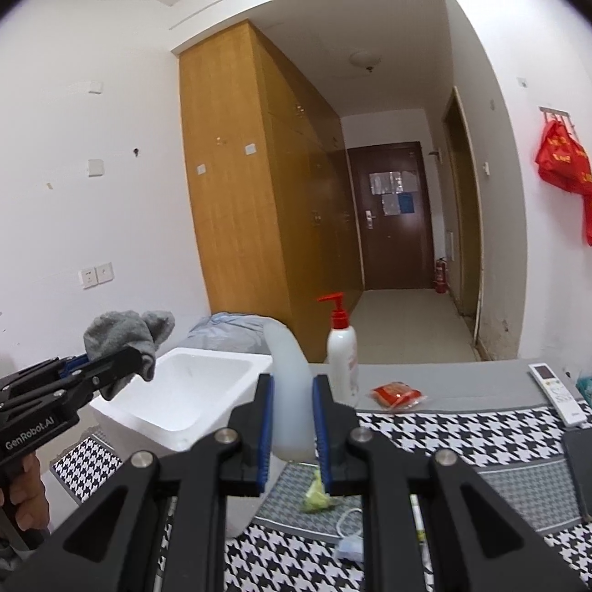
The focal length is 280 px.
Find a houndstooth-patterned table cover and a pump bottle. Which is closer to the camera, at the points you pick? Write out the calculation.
Houndstooth-patterned table cover: at (451, 437), depth ≈ 33.0 cm
Pump bottle: at (342, 351), depth ≈ 41.3 cm
Comparison: 33.0 < 41.3
Closer to the camera: houndstooth-patterned table cover
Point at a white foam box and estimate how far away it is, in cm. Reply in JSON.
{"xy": [183, 392], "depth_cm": 39.1}
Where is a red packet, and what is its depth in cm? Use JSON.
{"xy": [397, 394], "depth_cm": 42.7}
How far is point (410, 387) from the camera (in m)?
0.474
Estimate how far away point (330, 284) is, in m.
2.385
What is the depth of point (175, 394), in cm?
38.1
